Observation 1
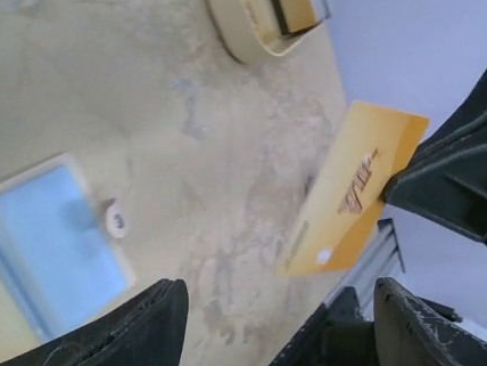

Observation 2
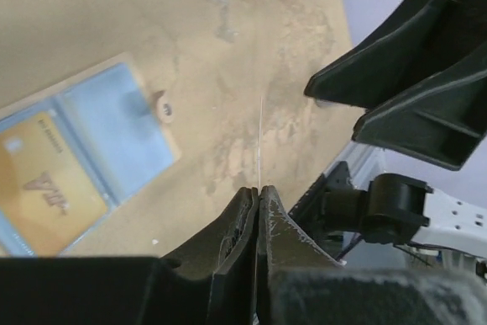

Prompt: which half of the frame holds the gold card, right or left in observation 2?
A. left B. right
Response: A

